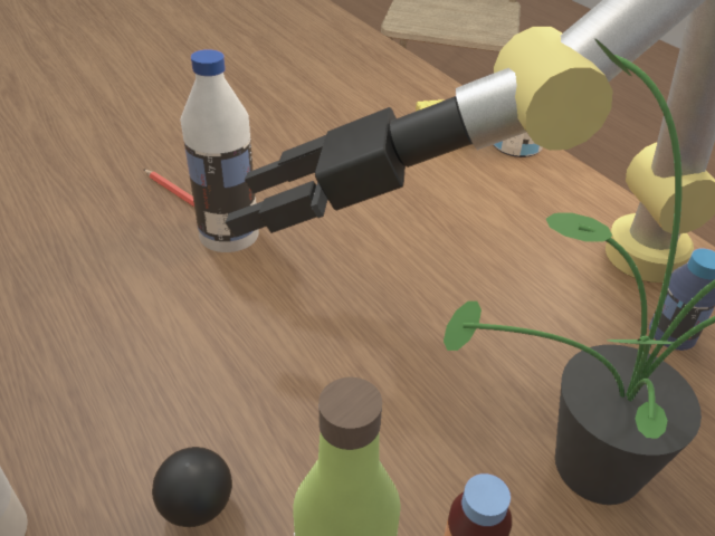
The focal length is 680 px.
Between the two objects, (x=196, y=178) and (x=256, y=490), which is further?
(x=196, y=178)

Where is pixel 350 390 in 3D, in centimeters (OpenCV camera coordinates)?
(-0.3, 5.9, 32.4)

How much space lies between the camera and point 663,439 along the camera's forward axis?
46.9cm

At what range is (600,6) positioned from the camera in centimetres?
51.7

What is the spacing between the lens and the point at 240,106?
67.7cm

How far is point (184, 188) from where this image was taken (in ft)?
2.782

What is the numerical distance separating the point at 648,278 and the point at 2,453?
645 millimetres

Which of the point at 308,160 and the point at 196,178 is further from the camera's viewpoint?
the point at 196,178

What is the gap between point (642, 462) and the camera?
469 millimetres

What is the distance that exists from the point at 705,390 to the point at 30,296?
0.666 m

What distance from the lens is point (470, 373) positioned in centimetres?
63.3

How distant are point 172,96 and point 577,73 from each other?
0.705 meters

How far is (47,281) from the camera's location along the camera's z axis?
2.343 ft

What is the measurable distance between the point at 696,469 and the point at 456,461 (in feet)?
0.676

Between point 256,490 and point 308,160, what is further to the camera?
point 308,160

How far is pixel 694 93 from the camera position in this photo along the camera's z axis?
607 mm

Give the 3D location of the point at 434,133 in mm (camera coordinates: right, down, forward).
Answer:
(62, -109, 542)
